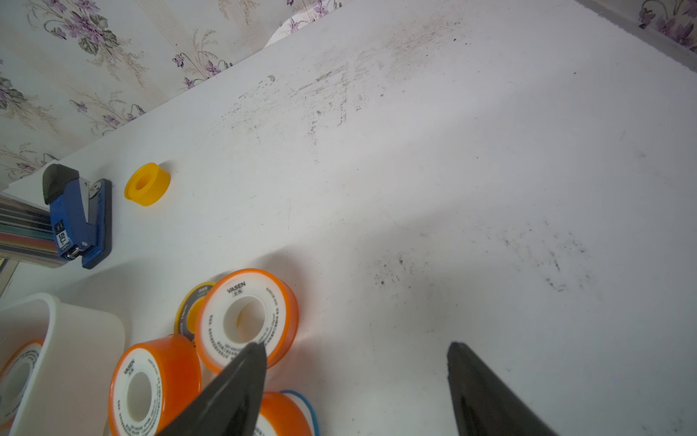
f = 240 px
Operator: hey which is further back, point (229,97) or point (369,390)
Robot: point (229,97)
Operator: hey which is further back, point (494,331) or point (354,141)
Robot: point (354,141)
Operator: hey which is further back, point (89,392) or point (192,99)
Robot: point (192,99)
Operator: So how far away from us is point (496,392) in this picture, in m? No need to be exact.
Robot: 0.07 meters
Operator: Point (89,392) is how far from point (229,97), in m? No need to be exact.
Robot: 0.37 meters
